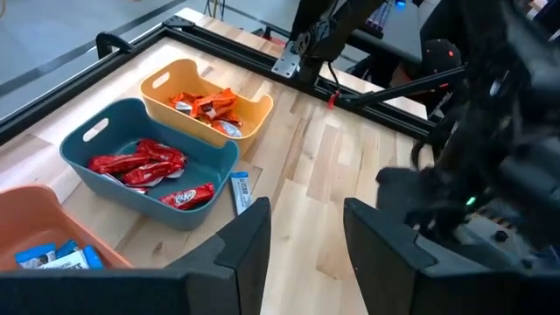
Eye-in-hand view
Fingertips to the red candy located at (117,163): how far? Measure in centimeters.
Approximately 38.4 cm.

Fingertips to the teal bin located at (131,126): how far? Measure in centimeters.
Approximately 42.9 cm.

